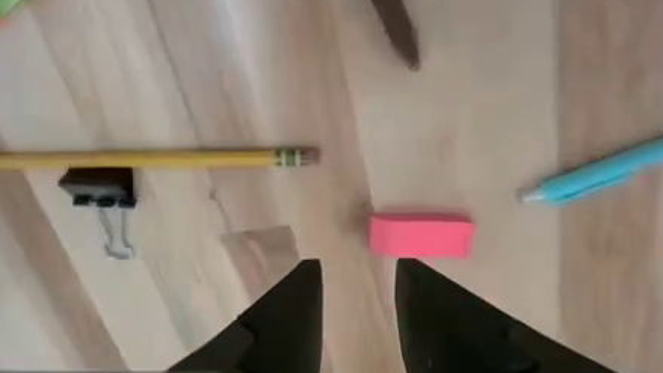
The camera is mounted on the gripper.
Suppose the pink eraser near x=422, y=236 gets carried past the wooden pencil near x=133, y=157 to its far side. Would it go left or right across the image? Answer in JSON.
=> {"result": "left"}
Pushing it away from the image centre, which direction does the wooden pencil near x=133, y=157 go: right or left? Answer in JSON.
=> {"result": "left"}
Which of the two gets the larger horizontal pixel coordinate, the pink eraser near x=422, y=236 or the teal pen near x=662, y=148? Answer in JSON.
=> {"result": "the teal pen"}
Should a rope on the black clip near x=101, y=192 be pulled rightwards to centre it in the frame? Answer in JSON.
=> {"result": "yes"}
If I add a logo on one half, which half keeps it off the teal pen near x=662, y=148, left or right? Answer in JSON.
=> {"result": "left"}
